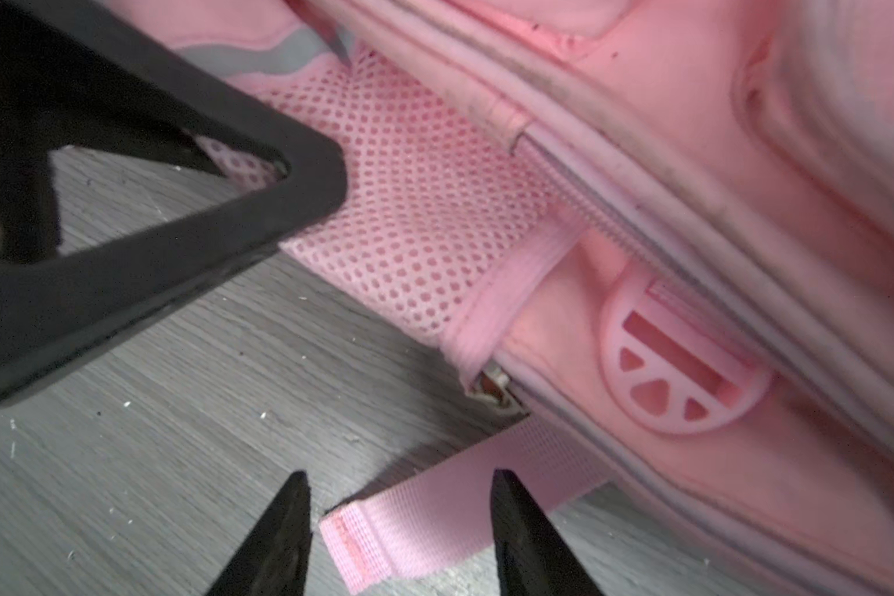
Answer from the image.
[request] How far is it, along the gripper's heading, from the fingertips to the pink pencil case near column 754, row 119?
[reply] 0.015 metres
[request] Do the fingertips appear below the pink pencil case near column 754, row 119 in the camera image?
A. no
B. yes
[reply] B.
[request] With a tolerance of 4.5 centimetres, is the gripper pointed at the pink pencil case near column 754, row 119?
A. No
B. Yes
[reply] A.
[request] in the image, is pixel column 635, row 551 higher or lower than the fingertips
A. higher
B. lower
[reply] B.
